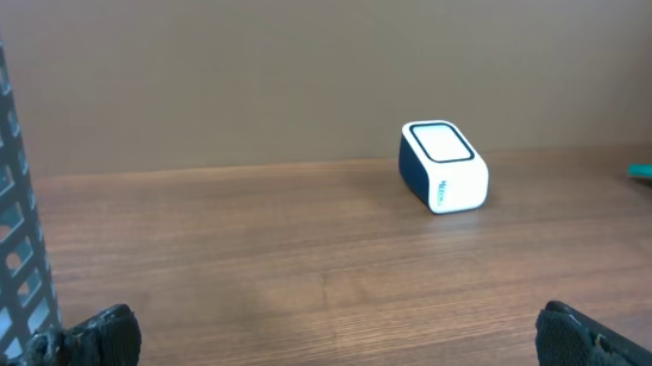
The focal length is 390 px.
How far would I have to move to get from pixel (381, 161) to pixel (421, 31) in a straight line, in meters? Digits only.
0.212
Tell me the distance from the camera to pixel (280, 239). Measure in meters. Digits only.
0.448
Is it pixel (432, 313) or pixel (470, 40) that's closer to the camera?
pixel (432, 313)
What's the distance from my viewpoint to pixel (632, 126), in meters? Digits only.
0.733
Where along the depth axis is pixel (381, 161), counting from the camera, in meters? Digits only.
0.655
How much distance separates the camera from pixel (421, 31), in meters? Digits only.
0.583
